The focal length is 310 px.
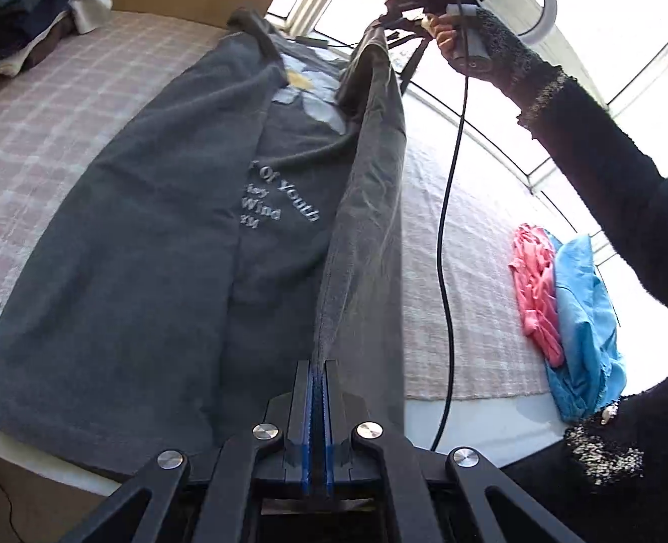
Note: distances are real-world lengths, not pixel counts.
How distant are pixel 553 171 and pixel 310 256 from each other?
117.9 centimetres

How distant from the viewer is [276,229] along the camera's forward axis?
201 mm

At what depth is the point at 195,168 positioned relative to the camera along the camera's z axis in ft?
0.634

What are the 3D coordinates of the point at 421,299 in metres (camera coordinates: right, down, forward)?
(0.079, 0.024, 0.268)

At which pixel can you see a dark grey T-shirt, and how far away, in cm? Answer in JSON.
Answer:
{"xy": [147, 229], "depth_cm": 15.5}

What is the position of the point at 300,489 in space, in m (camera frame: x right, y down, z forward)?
(-0.008, 0.051, 0.059)

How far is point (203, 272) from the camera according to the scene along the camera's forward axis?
0.526ft

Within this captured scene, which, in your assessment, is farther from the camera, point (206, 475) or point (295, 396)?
point (295, 396)

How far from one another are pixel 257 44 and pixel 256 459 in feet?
1.505

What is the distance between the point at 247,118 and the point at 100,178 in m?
0.145

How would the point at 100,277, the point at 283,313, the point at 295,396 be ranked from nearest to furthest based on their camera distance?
the point at 295,396
the point at 100,277
the point at 283,313

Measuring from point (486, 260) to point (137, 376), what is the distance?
0.409 metres

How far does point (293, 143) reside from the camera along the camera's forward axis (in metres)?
0.265

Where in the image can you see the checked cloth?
(11, 148)

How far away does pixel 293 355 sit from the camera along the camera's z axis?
167 mm

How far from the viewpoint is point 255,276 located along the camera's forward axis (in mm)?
177

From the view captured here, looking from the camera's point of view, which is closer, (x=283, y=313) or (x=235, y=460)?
(x=235, y=460)

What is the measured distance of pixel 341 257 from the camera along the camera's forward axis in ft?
0.500

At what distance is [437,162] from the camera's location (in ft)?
1.551
